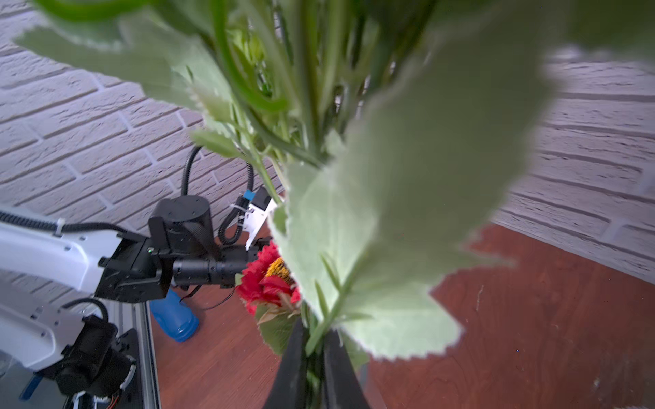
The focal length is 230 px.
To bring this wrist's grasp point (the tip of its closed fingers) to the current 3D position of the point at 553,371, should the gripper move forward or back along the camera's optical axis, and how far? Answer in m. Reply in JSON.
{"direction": "forward", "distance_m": 0.211}

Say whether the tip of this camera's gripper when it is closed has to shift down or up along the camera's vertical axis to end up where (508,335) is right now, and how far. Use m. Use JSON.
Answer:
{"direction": "down", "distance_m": 0.140}

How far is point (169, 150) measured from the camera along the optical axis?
64.2 cm

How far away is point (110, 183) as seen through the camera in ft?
1.91

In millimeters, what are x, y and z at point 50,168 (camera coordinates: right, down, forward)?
(-590, -68, 508)

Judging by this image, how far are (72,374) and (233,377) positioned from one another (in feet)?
0.79

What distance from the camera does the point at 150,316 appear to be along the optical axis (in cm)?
55.8

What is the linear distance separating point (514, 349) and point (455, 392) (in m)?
0.11

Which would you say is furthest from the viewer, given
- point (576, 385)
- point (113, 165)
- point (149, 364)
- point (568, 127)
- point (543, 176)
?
point (113, 165)

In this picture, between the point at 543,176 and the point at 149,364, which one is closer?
the point at 543,176

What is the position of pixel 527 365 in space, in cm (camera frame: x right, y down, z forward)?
(29.4, 21.2, 31.8)

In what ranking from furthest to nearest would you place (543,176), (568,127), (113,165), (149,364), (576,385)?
1. (113,165)
2. (149,364)
3. (543,176)
4. (568,127)
5. (576,385)

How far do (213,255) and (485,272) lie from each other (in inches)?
18.60

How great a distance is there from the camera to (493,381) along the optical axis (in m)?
0.32

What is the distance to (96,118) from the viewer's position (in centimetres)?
53.0

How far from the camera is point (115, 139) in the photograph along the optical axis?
563mm

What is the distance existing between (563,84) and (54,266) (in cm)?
71.3

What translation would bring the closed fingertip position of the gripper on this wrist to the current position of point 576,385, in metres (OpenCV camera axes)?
(0.330, 0.169, 0.197)

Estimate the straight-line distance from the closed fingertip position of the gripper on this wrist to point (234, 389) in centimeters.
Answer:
41.5

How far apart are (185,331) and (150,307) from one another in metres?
0.13

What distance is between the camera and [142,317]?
0.56m

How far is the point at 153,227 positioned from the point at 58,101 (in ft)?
1.50

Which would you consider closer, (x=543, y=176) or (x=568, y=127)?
(x=568, y=127)

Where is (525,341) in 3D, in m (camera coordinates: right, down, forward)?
(0.308, 0.193, 0.337)

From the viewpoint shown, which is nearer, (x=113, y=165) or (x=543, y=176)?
(x=543, y=176)

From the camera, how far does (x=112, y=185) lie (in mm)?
587

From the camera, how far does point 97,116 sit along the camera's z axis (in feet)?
1.74
